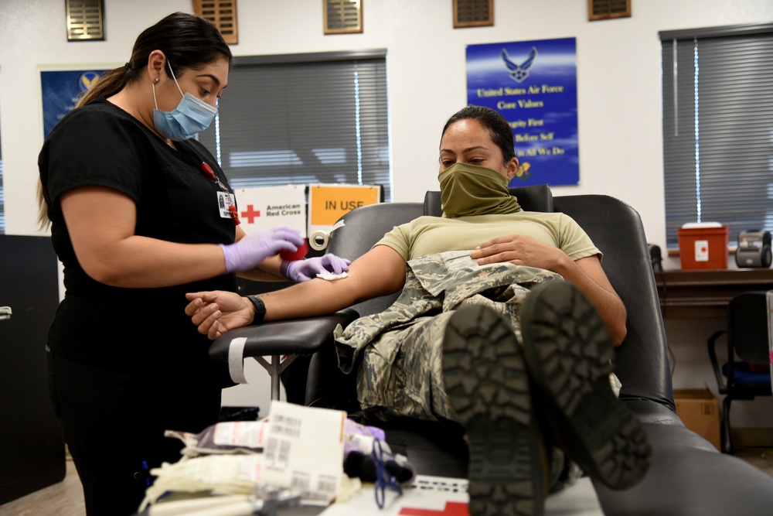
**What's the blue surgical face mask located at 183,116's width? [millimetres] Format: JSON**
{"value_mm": 152}

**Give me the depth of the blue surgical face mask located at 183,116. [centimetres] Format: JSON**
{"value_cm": 167.0}

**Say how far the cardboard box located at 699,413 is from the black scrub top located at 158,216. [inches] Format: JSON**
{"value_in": 82.5}

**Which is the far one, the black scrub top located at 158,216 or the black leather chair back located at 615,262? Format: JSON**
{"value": "black leather chair back"}

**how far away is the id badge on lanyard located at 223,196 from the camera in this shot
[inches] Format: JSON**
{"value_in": 67.0}

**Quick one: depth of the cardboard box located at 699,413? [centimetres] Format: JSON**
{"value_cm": 297.6}

